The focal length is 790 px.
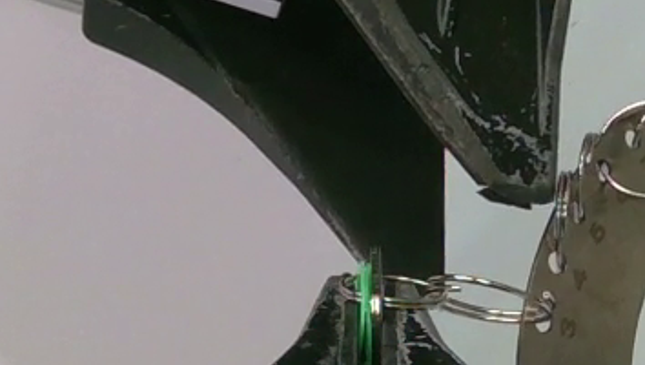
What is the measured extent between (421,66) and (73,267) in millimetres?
678

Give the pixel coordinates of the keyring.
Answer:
(600, 289)

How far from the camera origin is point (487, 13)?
0.15 m

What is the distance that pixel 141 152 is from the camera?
853 mm

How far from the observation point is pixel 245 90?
198 millimetres

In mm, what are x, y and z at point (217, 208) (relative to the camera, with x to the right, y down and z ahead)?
(-111, 29, 856)

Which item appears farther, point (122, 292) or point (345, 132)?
point (122, 292)

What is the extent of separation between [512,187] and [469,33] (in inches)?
1.24

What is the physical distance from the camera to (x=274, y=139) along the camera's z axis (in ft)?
0.64

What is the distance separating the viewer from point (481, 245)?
0.77 meters

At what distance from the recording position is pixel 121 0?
8.06 inches

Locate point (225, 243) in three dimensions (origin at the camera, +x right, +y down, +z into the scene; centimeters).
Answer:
(-10.1, 6.5, 83.8)

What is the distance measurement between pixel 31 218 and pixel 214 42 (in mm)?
624

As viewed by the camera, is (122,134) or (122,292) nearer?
(122,292)

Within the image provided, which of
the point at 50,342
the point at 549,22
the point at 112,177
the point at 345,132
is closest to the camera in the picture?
the point at 549,22

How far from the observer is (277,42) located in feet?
0.68

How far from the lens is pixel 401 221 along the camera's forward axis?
189mm
